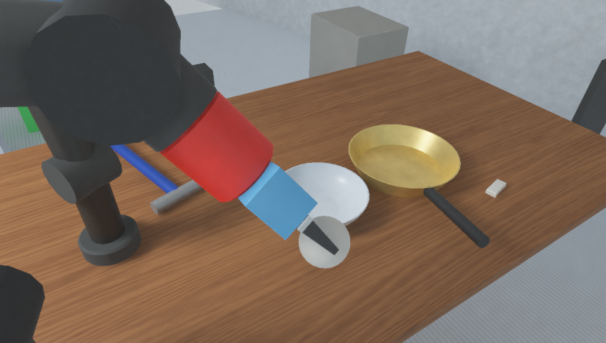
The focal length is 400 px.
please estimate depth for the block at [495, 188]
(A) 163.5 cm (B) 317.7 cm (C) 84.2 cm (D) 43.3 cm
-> C
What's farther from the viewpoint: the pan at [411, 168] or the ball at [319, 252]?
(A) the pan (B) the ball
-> A
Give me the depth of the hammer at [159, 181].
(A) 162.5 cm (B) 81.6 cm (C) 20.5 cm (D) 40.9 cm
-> B
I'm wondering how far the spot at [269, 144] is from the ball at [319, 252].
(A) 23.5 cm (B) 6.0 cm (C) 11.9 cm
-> C
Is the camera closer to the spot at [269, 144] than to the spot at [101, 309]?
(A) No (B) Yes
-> B
